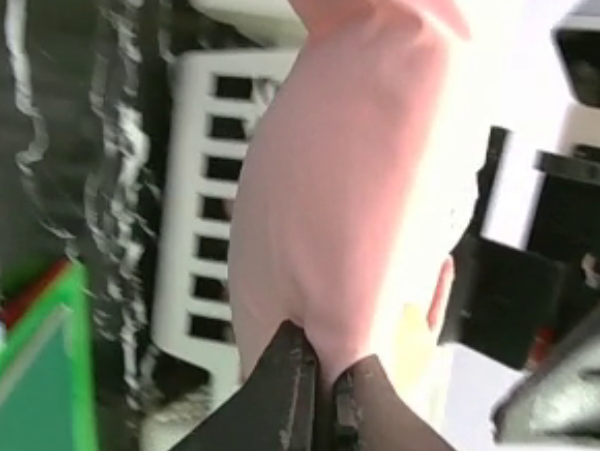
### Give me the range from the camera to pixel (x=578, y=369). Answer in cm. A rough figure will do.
roughly 26 cm

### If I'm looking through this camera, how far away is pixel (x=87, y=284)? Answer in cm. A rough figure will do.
roughly 41 cm

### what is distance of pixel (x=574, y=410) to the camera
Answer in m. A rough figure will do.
roughly 0.26 m

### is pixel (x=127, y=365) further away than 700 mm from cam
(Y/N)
N

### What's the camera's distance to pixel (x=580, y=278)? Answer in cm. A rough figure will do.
roughly 34 cm

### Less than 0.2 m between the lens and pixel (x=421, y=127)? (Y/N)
Y

